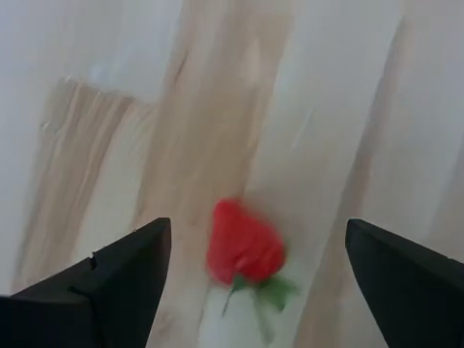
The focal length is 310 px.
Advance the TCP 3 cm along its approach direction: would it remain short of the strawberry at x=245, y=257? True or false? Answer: false
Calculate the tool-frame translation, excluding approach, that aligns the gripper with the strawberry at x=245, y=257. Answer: Slide 0 cm left and 2 cm down.
